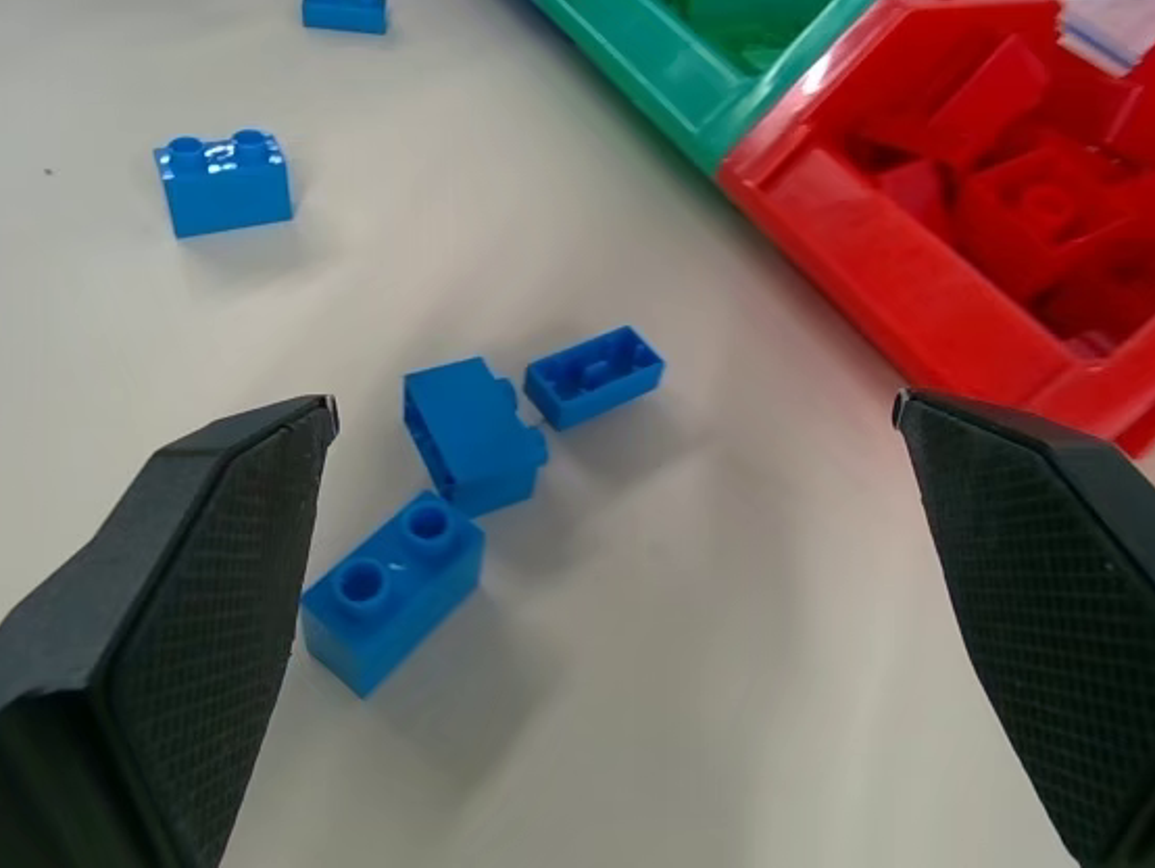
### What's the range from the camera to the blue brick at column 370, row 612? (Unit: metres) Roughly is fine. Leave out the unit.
0.14

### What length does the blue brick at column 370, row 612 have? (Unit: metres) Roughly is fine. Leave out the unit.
0.04

